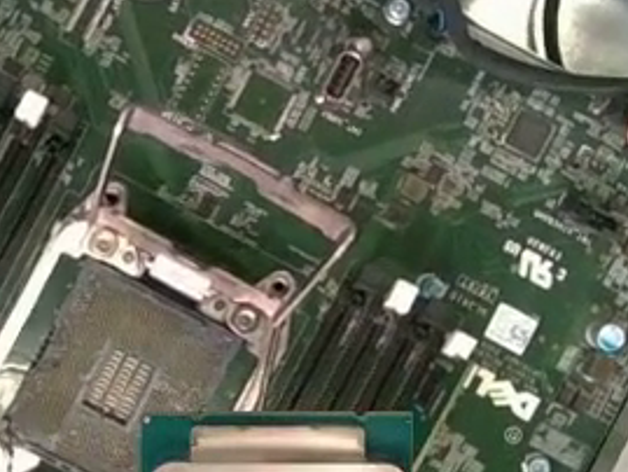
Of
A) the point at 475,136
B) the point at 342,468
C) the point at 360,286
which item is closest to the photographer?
the point at 342,468

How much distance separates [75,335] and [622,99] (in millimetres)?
175

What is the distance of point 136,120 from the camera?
0.27 meters

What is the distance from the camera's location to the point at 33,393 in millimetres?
265

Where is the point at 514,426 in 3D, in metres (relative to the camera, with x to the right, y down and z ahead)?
(0.059, 0.057, 0.285)

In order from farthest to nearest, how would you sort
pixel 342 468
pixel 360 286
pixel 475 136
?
pixel 475 136
pixel 360 286
pixel 342 468

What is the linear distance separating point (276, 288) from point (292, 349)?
19 mm

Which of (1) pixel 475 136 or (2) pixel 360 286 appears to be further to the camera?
(1) pixel 475 136

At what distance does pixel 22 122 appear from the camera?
25.1 cm

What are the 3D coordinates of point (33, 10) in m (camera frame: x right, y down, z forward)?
(-0.082, -0.066, 0.263)

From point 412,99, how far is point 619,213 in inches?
2.81

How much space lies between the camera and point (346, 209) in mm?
276

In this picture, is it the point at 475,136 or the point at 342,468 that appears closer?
the point at 342,468

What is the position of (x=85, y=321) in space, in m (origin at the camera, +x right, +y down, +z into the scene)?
(-0.067, 0.025, 0.266)

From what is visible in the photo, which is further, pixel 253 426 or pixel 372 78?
pixel 372 78

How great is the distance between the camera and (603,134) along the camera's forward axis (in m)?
0.28

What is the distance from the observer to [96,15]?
26.5 centimetres

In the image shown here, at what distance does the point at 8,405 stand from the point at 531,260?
0.16 metres

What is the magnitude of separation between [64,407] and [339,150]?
11.1 centimetres

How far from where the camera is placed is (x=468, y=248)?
281mm

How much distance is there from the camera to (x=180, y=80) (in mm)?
269

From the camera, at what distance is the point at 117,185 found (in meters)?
0.27

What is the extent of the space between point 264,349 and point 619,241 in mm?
111
